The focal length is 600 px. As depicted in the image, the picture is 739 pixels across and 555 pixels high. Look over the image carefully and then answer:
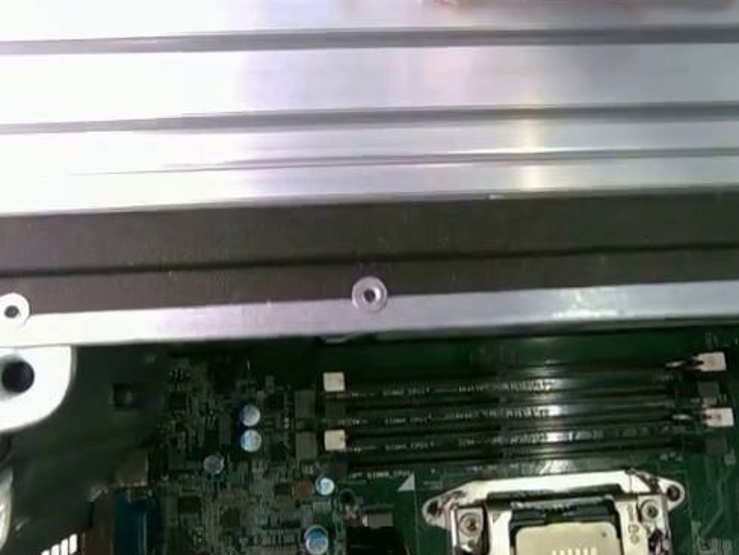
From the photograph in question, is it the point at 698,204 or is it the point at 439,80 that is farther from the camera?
the point at 439,80

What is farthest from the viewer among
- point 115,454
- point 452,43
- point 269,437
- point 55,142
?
point 452,43

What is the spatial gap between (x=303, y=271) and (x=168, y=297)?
0.062ft

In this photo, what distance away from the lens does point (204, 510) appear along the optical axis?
21.4 cm

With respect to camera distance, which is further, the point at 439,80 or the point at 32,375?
the point at 439,80

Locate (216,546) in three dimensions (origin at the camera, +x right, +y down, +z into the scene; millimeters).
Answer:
(-56, 99, 212)

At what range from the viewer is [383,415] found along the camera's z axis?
224mm

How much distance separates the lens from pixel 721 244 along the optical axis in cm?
8.9

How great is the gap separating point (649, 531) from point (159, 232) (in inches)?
8.52

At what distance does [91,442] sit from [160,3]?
8.74 inches

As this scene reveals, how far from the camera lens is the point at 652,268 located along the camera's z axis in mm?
88

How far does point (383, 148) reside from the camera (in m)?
0.271

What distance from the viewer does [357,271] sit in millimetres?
84

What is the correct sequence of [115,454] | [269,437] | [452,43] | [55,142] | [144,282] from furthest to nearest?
[452,43] → [55,142] → [269,437] → [115,454] → [144,282]

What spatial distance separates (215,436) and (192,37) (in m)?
0.178

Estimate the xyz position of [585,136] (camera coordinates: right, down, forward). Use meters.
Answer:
(0.099, -0.064, 0.280)

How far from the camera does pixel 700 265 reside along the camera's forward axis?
89 millimetres

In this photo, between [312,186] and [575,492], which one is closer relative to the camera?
[575,492]

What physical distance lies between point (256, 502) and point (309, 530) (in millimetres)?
22

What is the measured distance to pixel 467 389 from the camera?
23.0 cm

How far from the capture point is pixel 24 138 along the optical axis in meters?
0.258

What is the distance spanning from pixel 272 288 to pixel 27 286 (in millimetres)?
34

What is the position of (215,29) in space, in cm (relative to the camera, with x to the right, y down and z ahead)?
(-7.0, -11.3, 27.4)
